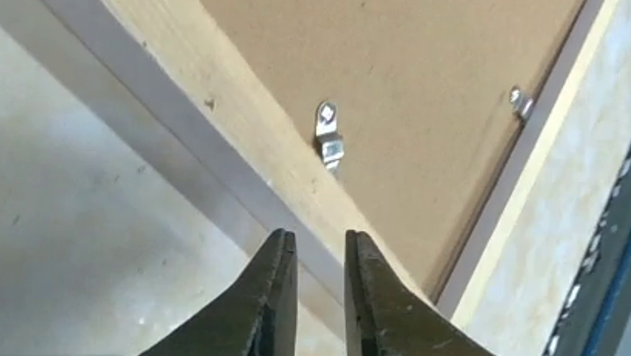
Find a metal turn clip and give the pixel.
(329, 133)
